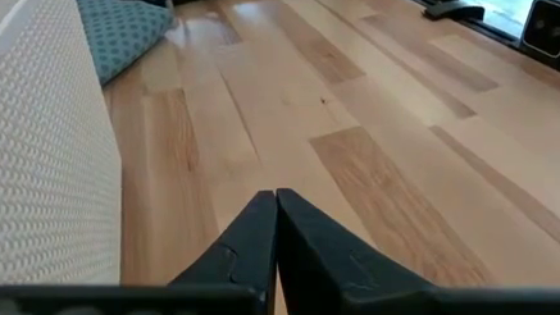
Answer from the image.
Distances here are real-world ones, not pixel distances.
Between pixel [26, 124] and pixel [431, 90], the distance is 13 in.
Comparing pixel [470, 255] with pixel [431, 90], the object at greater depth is pixel [431, 90].
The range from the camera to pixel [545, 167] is 12 in.
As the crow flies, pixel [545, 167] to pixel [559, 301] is 12 in.
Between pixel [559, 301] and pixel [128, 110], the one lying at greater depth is pixel [128, 110].
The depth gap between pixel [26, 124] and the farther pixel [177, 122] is 10 in.
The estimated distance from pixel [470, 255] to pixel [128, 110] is 13 in.
